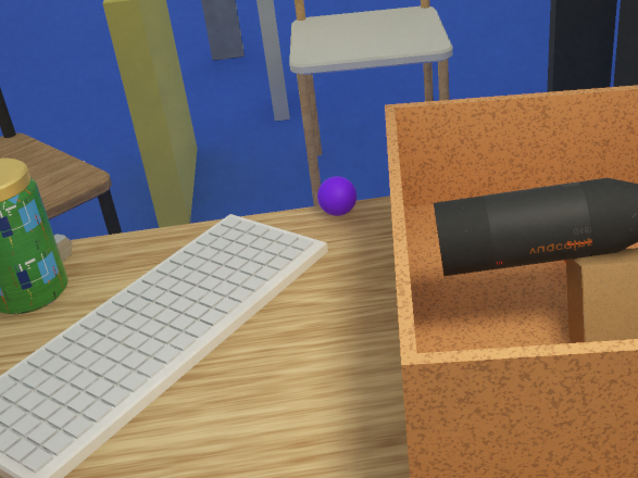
Compute the depth of the ball at pixel 337,196 in camera coordinates.
A) 864 millimeters
B) 575 millimeters
A

So is the jar at pixel 7,235 further from the camera than 390 millimeters, would you say?
A) Yes
B) No
A

What distance is the keyboard at pixel 124,353 from the camera at?
A) 471 millimeters
B) 1056 millimeters
C) 705 millimeters
D) 1581 millimeters
C

